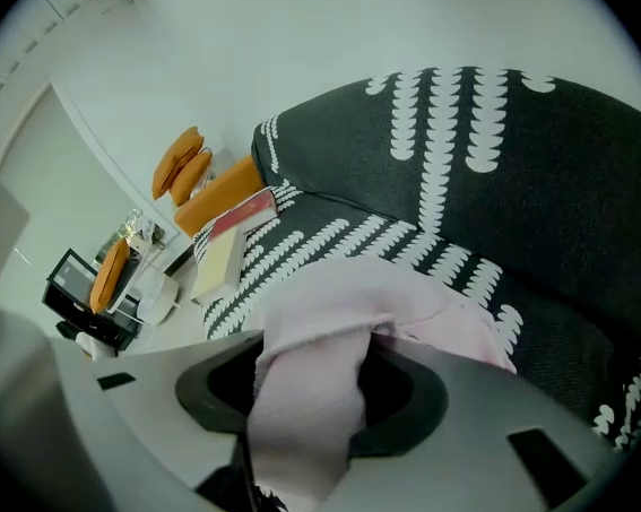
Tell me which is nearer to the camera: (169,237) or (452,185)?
(452,185)

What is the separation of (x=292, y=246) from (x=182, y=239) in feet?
5.592

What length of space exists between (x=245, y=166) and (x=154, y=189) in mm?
718

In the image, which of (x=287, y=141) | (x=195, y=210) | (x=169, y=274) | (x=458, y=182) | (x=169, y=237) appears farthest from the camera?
(x=169, y=274)

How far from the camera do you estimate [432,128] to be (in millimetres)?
204

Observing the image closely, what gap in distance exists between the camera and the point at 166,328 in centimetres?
102.9

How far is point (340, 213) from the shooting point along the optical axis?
1.584 ft

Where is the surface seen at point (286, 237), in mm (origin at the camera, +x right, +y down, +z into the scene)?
(-95, -51, 470)

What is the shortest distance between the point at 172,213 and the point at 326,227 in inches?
66.43

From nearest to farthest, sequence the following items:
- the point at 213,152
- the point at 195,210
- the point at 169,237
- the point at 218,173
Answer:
1. the point at 195,210
2. the point at 218,173
3. the point at 213,152
4. the point at 169,237

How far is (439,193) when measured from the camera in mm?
261

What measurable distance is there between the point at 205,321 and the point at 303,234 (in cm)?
37.9

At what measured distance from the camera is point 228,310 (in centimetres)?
38.2

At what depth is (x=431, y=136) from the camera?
0.213 meters

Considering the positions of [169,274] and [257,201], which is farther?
[169,274]

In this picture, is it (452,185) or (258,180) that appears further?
(258,180)

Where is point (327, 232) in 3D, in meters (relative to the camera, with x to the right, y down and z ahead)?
(0.018, -0.062, 0.440)

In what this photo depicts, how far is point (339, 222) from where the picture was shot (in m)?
0.458

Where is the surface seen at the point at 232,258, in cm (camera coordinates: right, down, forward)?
(-24.2, 0.8, 43.3)

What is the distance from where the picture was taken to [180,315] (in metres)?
1.058

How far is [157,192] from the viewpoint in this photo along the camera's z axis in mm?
818

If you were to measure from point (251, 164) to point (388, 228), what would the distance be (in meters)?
0.823

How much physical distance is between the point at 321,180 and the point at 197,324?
1184mm
